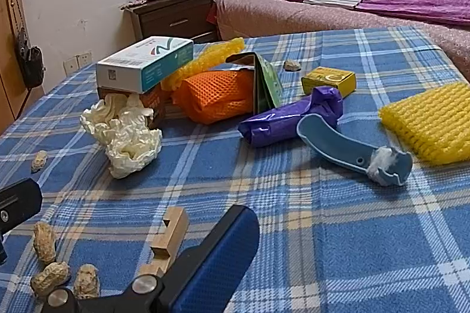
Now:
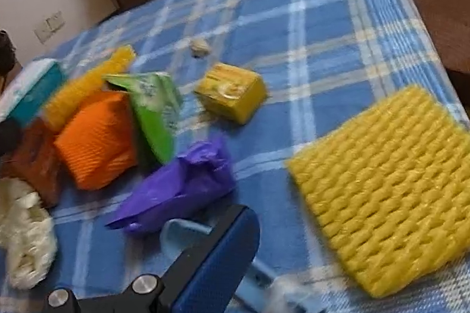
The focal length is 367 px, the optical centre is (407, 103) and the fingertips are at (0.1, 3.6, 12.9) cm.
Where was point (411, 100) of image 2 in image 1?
[454, 88]
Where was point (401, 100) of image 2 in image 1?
[447, 88]
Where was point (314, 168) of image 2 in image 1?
[395, 112]
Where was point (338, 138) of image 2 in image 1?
[407, 101]
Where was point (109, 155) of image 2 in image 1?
[230, 97]
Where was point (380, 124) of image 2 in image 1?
[434, 96]
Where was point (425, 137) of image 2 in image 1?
[464, 101]
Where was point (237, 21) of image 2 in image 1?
[320, 56]
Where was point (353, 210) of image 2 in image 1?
[424, 124]
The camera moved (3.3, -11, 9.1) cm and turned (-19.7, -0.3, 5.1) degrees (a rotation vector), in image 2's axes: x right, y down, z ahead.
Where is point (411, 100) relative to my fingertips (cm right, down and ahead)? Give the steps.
In image 1: (454, 88)
Lens distortion: small
Corrected for the turn = (454, 88) rotated by (19.7, 0.3, -5.1) degrees = (452, -50)
Disparity in y = -50 - 100 = -150 px
Pixels from centre = -50 - 103 = -153 px
Depth = (focal length * move down - pixels from centre * move ahead) / disparity = (367 * (-11) - (-153) * 9.1) / (-150) = (-4037 - (-1392.3)) / (-150) = -2644.7 / (-150) = 17.6 cm
Right of the camera = (x - centre x) * depth / focal length = (411 - 407) * 17.6 / 367 = 0.2 cm
Down from the camera = (y - centre y) * depth / focal length = (100 - 103) * 17.6 / 367 = -0.1 cm
From the fingertips = (right, down, depth) - fingertips = (0.2, -0.1, 17.6) - (0.1, 3.6, 12.9) = (0.1, -3.7, 4.7) cm
Between the fingers? no
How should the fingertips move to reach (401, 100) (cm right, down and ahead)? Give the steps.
In image 1: (447, 88)
Lens distortion: small
Corrected for the turn = (447, 88) rotated by (19.7, 0.3, -5.1) degrees = (445, -50)
Disparity in y = -50 - 100 = -150 px
Pixels from centre = -50 - 103 = -153 px
Depth = (focal length * move down - pixels from centre * move ahead) / disparity = (367 * (-11) - (-153) * 9.1) / (-150) = (-4037 - (-1392.3)) / (-150) = -2644.7 / (-150) = 17.6 cm
Right of the camera = (x - centre x) * depth / focal length = (401 - 407) * 17.6 / 367 = -0.3 cm
Down from the camera = (y - centre y) * depth / focal length = (100 - 103) * 17.6 / 367 = -0.1 cm
From the fingertips = (right, down, depth) - fingertips = (-0.3, -0.1, 17.6) - (0.1, 3.6, 12.9) = (-0.4, -3.7, 4.7) cm
Between the fingers? no
